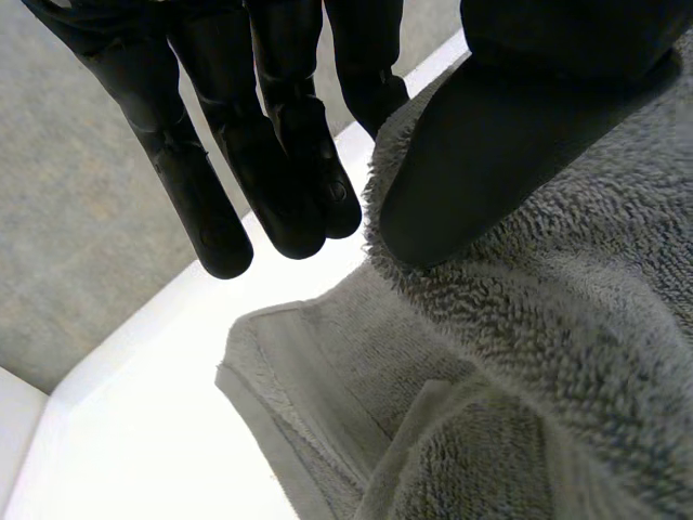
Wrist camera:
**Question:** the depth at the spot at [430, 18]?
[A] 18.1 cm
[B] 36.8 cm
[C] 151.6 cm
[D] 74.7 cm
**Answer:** [D]

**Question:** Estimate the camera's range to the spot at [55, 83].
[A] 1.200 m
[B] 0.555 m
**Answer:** [B]

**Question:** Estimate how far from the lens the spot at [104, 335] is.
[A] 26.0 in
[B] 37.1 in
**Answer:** [A]

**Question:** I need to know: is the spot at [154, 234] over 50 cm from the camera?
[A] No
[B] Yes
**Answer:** [B]

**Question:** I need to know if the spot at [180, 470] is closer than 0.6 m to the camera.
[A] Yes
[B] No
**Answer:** [A]

